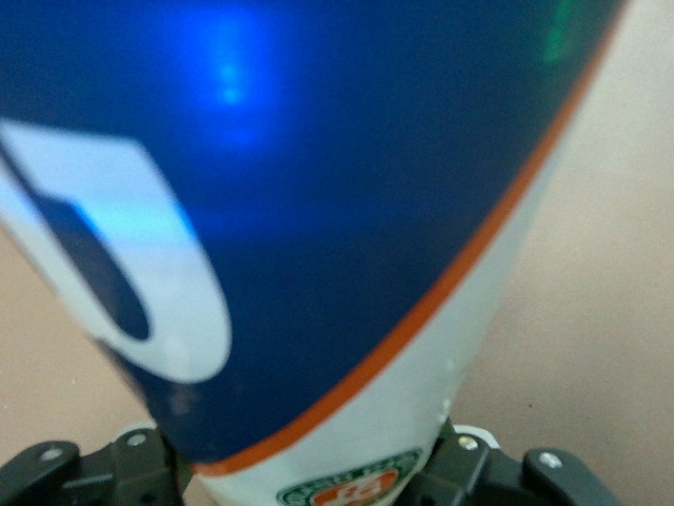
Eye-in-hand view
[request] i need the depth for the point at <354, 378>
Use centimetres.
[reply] ~7.5 centimetres
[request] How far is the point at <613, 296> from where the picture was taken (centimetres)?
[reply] ~25.0 centimetres
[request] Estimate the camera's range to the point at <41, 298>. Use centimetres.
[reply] ~23.8 centimetres
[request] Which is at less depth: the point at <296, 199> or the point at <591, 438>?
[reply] the point at <296, 199>
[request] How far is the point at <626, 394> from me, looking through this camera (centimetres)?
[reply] ~20.9 centimetres
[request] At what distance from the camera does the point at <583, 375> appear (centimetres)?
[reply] ~21.5 centimetres
